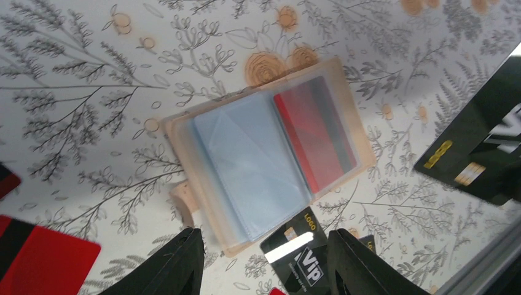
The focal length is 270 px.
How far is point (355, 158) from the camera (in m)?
0.237
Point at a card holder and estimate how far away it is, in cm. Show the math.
Location: (265, 160)
Endpoints: (251, 90), (301, 210)
Apparent size = √((301 - 251)² + (210 - 90)²) = 130 px
Actual size ≈ 9.9 cm
Distance = focal length × actual size / apparent size = 270 × 9.9 / 130 = 20.6 cm
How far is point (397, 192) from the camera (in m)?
0.270
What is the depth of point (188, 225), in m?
0.179
